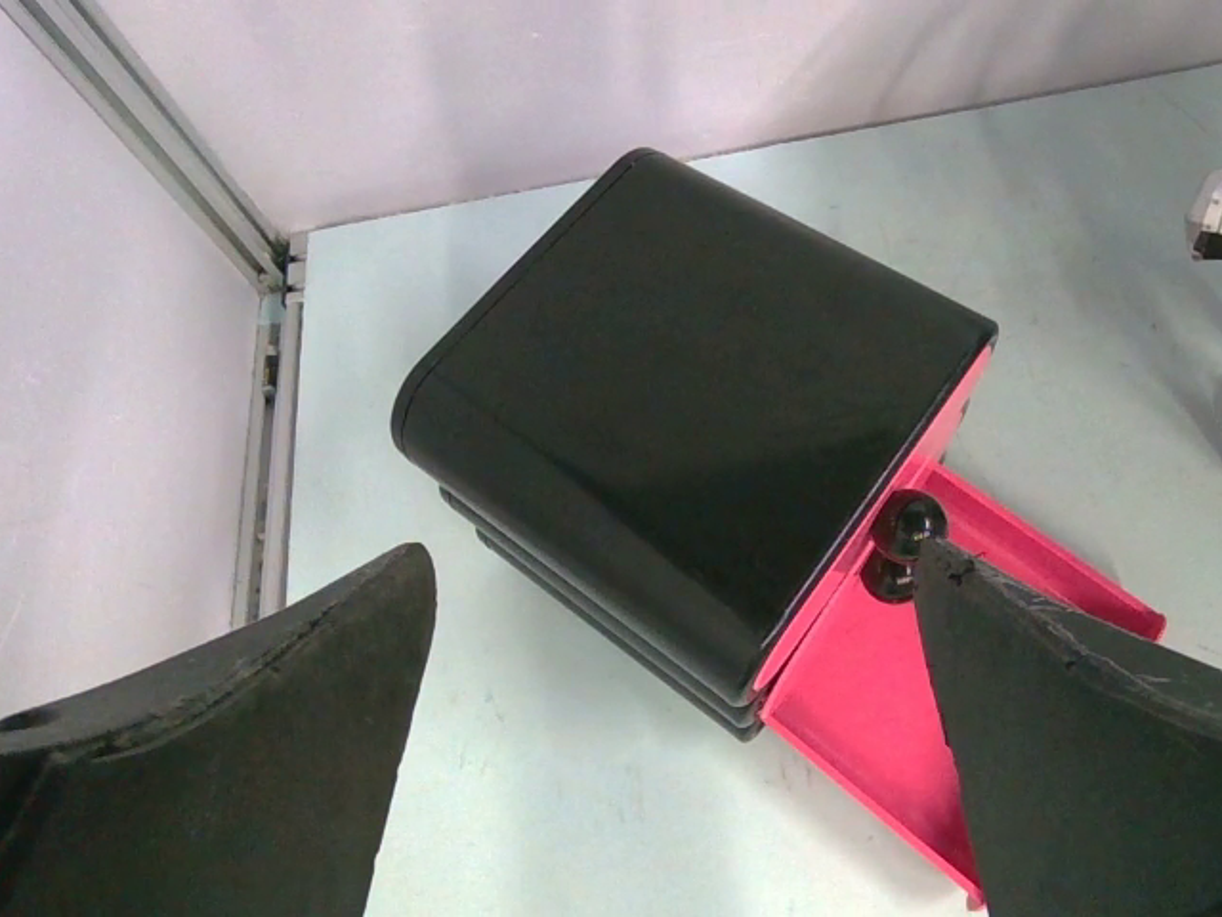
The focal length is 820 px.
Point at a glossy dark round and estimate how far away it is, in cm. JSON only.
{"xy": [911, 507], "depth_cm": 33.0}
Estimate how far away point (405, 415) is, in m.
0.361
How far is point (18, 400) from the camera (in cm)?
41.4
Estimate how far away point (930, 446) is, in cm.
36.4
